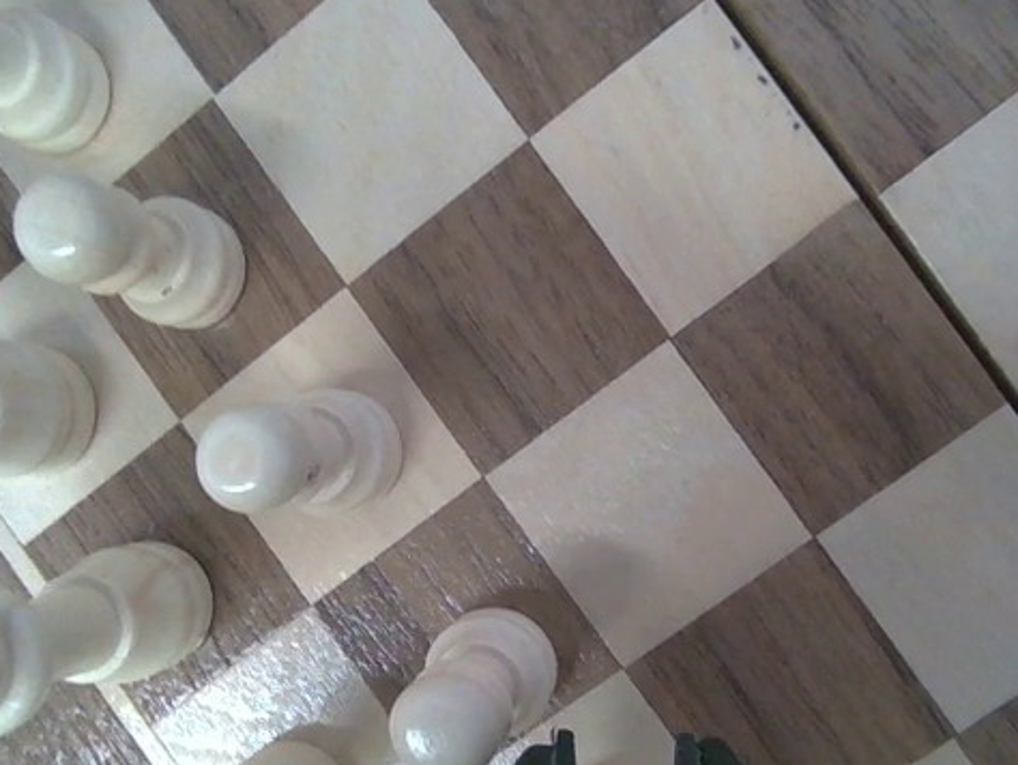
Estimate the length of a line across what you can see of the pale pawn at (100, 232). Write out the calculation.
Real size: about 2.7 cm
Endpoints: (19, 198), (241, 292)
Size in the image = sqrt((241 - 19)^2 + (292 - 198)^2) = 241 px
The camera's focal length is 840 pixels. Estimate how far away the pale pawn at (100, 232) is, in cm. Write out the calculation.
Depth = focal length * real size / size in the image = 840 * 2.7 / 241 = 9.4 cm
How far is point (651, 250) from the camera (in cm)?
10.3
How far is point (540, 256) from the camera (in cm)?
10.5
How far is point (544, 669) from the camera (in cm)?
10.4
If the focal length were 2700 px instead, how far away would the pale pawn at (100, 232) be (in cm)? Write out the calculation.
Depth = focal length * real size / size in the image = 2700 * 2.7 / 241 = 30.2 cm
